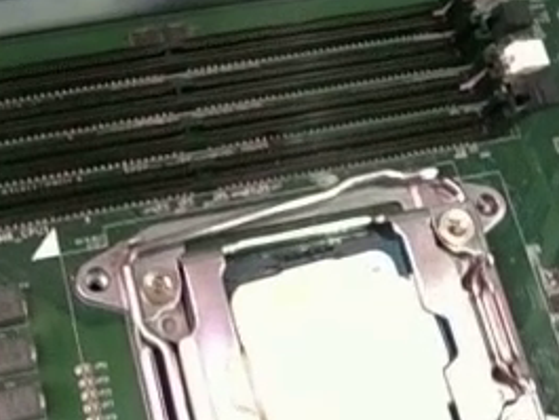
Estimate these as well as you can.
In camera coordinates, the surface at column 60, row 195 has a depth of 182 mm.
Looking at the surface at column 433, row 115 and the surface at column 24, row 393, the one further back is the surface at column 433, row 115.
Seen from the camera, the cpu cover at column 477, row 330 lies at a depth of 192 mm.
The distance of the cpu cover at column 477, row 330 from the surface at column 370, row 317 is about 25 mm.
The camera is separated from the surface at column 268, row 49 by 204 mm.
The camera is separated from the surface at column 142, row 416 by 173 mm.
